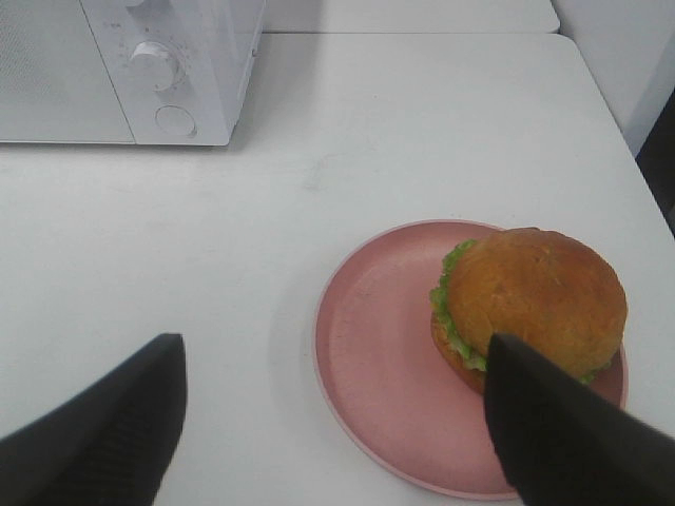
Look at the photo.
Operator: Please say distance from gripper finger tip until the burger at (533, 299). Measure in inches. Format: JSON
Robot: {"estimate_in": 8.3}
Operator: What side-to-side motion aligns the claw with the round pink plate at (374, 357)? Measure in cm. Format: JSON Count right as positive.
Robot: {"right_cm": 3.1}
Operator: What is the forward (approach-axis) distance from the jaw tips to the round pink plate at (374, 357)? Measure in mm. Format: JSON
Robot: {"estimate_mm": 219}
